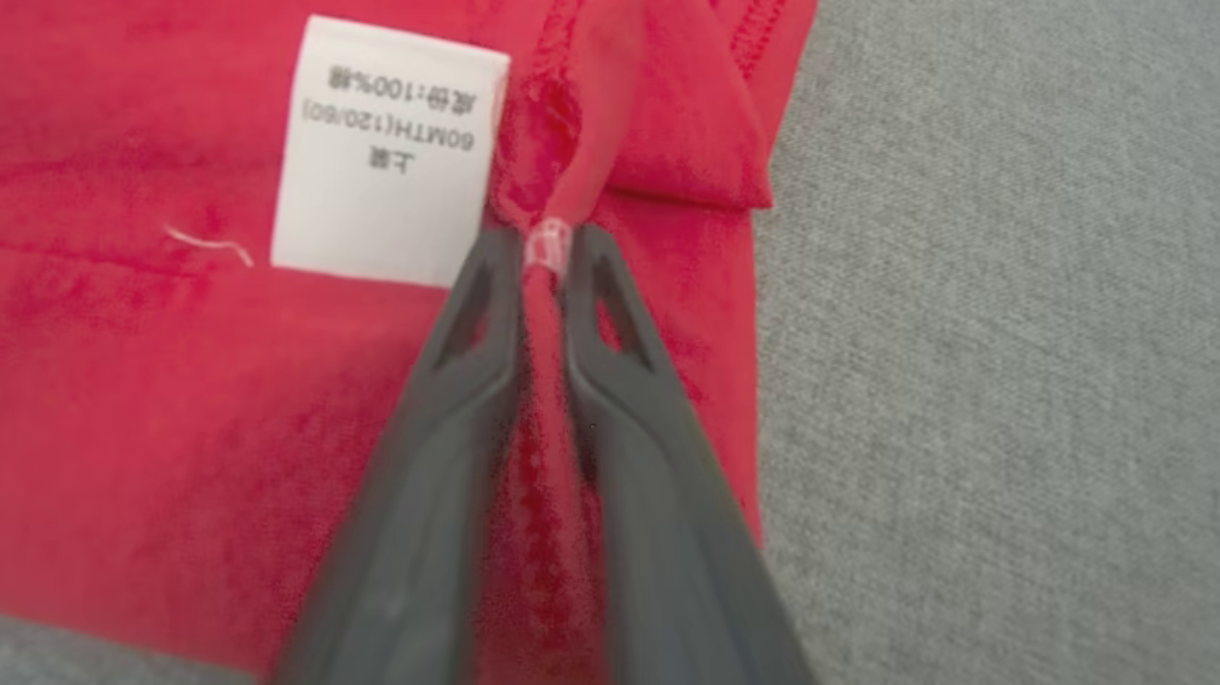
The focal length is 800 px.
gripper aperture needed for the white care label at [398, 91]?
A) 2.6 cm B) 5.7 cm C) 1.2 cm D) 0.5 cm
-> A
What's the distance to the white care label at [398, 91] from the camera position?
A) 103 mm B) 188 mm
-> A
